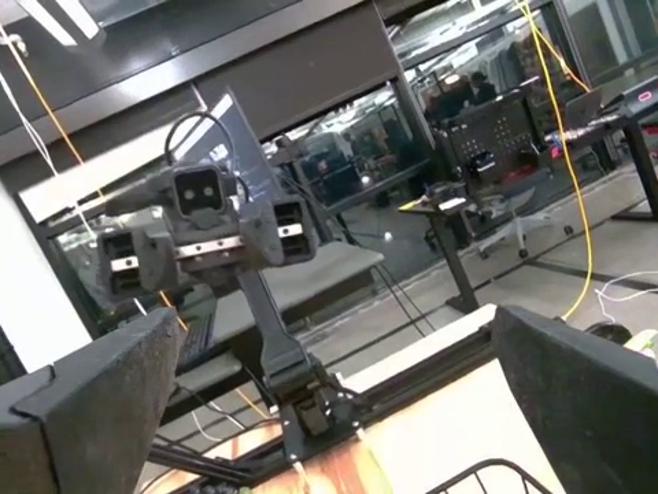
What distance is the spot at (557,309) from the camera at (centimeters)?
253.5 cm
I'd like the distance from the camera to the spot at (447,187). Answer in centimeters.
269.8 cm
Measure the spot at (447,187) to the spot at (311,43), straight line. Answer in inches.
65.9 in
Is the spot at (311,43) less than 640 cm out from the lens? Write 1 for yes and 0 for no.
1
